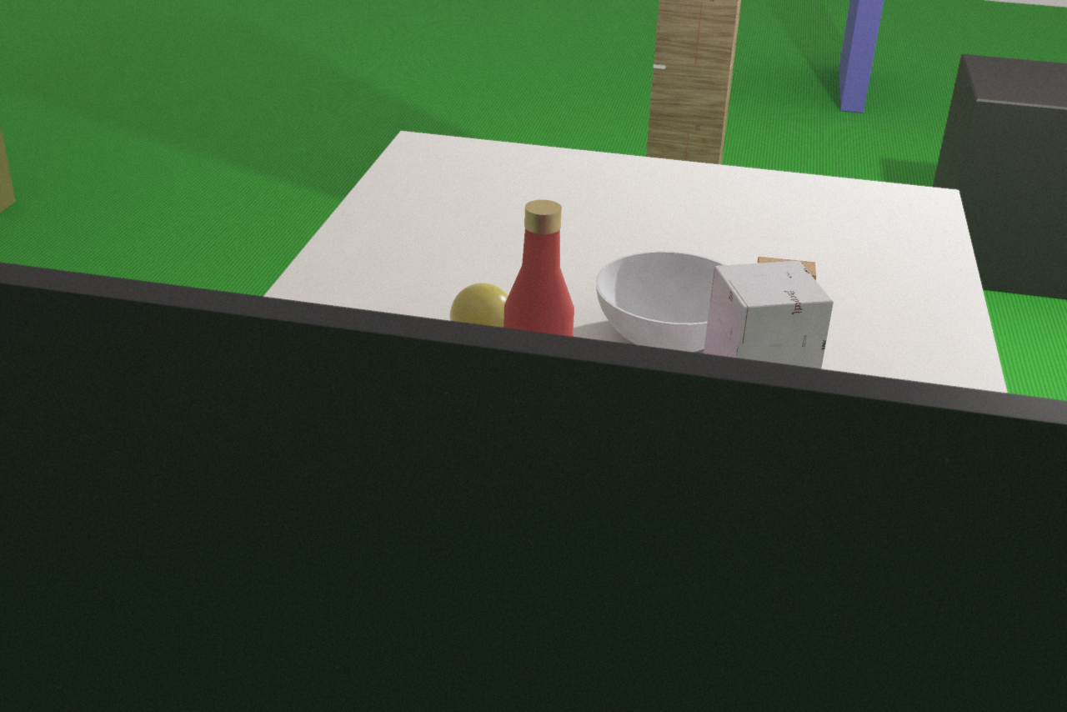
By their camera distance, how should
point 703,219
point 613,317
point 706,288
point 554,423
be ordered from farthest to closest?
1. point 703,219
2. point 706,288
3. point 613,317
4. point 554,423

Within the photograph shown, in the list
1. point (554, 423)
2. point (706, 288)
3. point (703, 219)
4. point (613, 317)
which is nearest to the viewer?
point (554, 423)

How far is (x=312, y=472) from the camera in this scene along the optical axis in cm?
62.4

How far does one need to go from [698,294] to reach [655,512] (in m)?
0.747

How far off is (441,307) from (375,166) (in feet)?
1.313

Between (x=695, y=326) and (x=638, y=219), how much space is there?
1.215 ft

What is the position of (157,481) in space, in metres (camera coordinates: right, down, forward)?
(-0.199, 0.066, 0.649)

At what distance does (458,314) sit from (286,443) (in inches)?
23.93

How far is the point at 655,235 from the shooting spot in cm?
149.4

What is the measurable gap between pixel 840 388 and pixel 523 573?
192 millimetres

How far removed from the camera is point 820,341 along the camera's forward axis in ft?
3.076

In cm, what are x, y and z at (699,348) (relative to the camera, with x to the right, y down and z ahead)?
(16.6, -0.7, 122.8)

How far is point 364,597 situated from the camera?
0.661 m

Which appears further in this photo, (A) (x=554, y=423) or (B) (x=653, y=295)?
(B) (x=653, y=295)

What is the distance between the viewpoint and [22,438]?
652 millimetres

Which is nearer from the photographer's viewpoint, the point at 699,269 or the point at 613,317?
the point at 613,317

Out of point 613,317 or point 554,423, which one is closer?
point 554,423

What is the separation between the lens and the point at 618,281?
130.7cm

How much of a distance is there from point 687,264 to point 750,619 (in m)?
0.745

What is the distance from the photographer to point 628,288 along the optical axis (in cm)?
131.5

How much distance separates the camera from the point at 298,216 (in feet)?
10.294

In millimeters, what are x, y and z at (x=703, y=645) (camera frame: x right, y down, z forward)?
(87, 149, 631)

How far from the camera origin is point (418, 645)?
0.672 m
